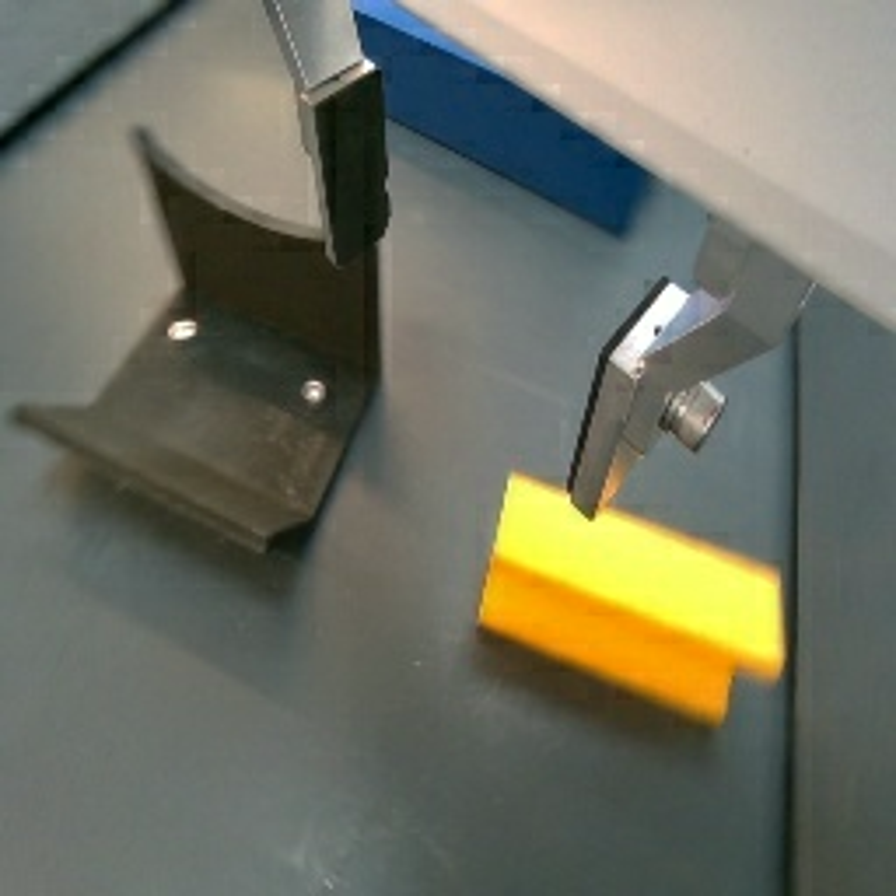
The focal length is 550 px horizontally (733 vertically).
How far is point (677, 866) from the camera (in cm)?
19.4
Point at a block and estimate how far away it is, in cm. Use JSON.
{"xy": [670, 617], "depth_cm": 18.4}
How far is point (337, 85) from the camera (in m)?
0.144
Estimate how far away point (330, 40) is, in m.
0.143
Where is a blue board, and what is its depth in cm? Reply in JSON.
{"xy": [435, 89], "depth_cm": 36.3}
